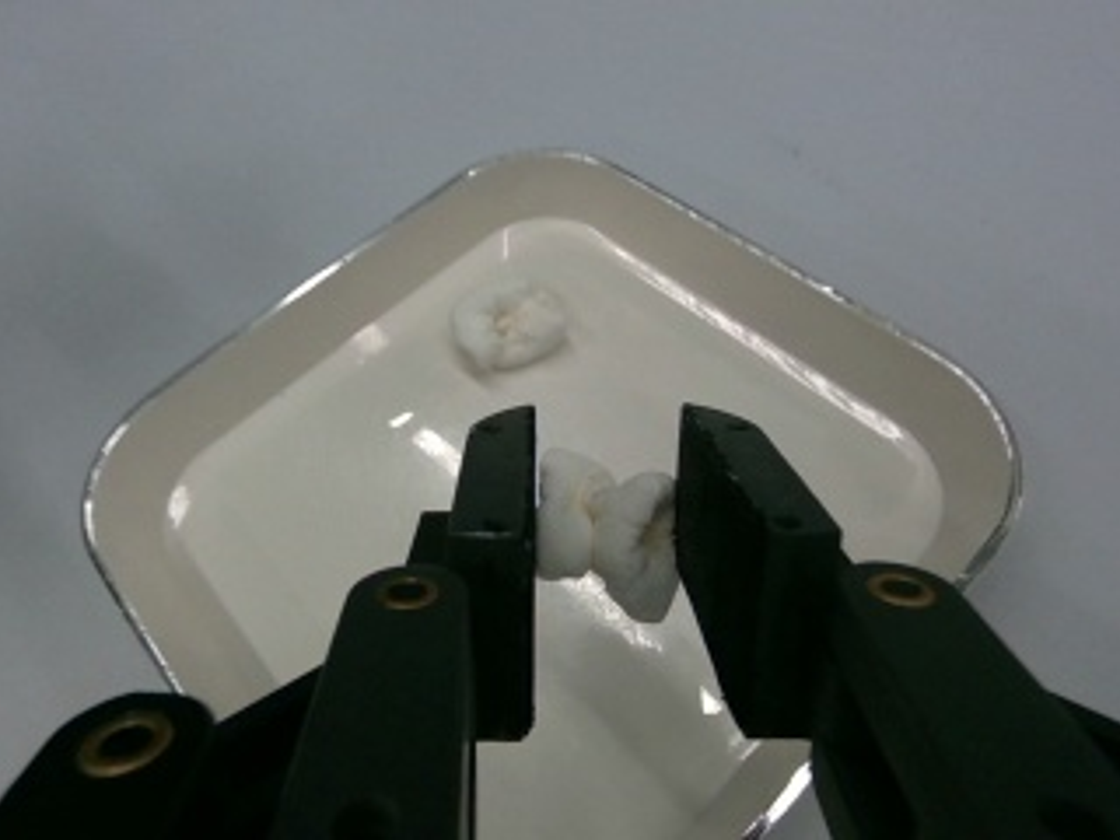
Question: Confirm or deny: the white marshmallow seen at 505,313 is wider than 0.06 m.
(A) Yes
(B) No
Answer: (B)

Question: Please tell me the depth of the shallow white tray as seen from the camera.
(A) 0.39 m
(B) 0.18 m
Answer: (B)

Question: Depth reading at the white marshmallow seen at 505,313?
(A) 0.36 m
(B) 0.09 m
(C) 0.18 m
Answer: (C)

